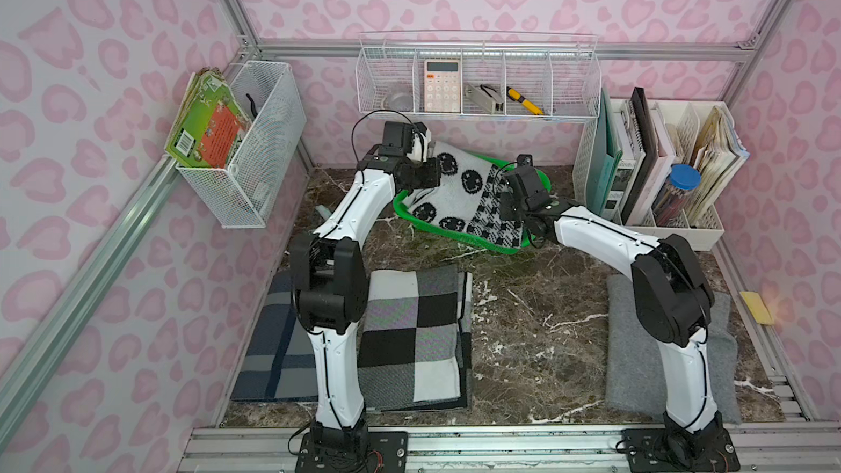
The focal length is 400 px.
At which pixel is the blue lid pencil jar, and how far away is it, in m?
(669, 209), 0.981 m
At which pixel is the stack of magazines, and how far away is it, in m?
(719, 151), 0.888 m
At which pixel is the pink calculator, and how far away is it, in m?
(442, 76), 0.964 m
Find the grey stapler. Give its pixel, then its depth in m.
(493, 102), 0.913 m
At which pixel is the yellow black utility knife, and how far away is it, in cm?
(530, 106), 99.2 cm
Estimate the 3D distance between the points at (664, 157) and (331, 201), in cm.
87.4
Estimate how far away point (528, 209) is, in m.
0.76
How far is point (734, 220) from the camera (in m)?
1.09
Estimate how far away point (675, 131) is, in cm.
103.1
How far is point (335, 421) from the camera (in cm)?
63.4
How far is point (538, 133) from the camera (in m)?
1.19
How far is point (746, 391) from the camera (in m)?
0.82
